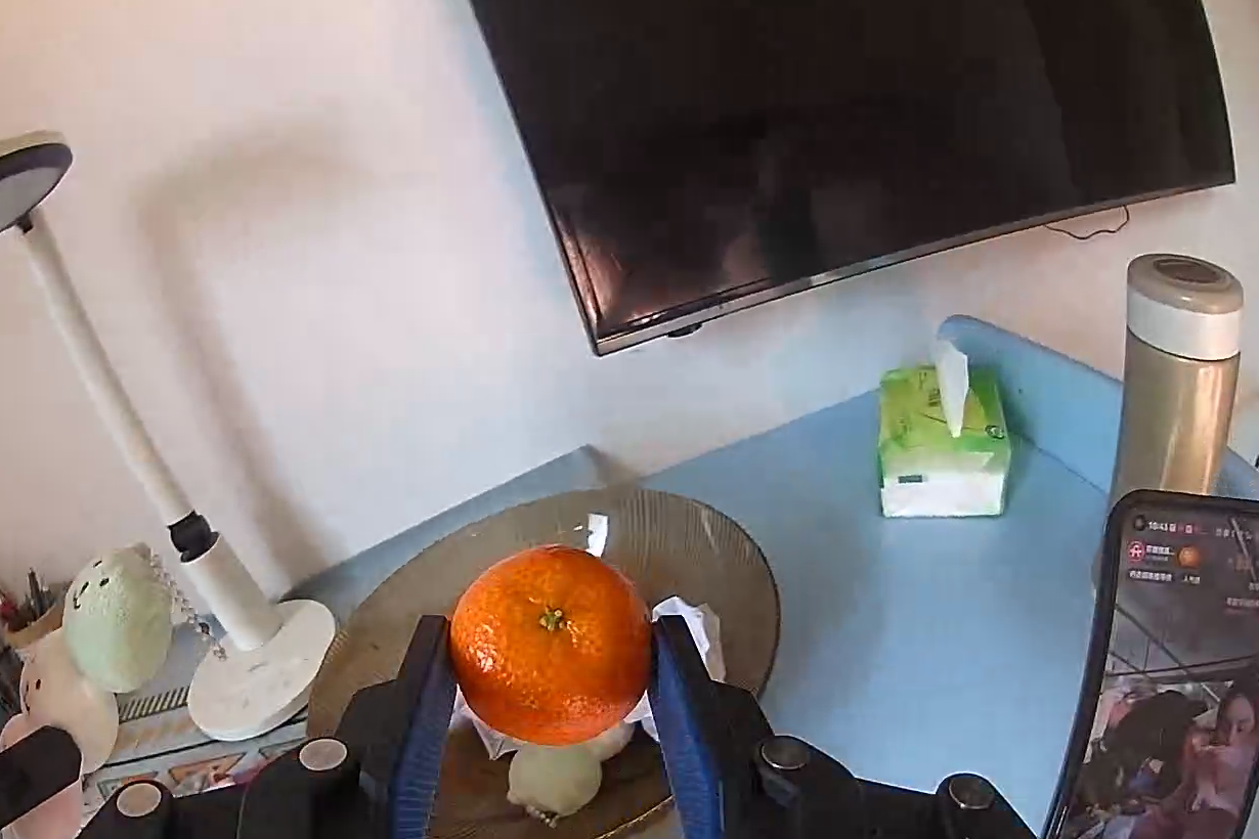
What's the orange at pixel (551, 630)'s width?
1.5 inches
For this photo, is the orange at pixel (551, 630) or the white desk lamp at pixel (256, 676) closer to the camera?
The orange
